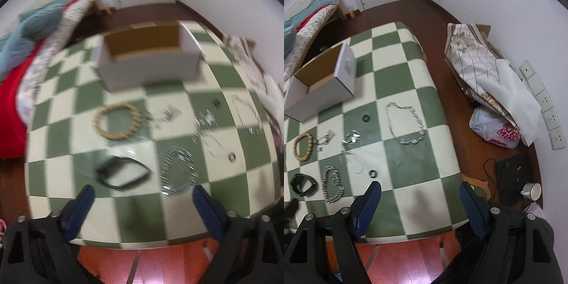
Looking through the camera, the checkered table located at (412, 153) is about twenty-one centimetres away.
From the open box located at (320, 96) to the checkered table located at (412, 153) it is twenty-one centimetres.
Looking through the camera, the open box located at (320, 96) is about nineteen centimetres away.
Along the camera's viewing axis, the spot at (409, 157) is twenty-one centimetres out.
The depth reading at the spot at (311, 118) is twenty-three centimetres.
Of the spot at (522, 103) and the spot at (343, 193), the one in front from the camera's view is the spot at (343, 193).
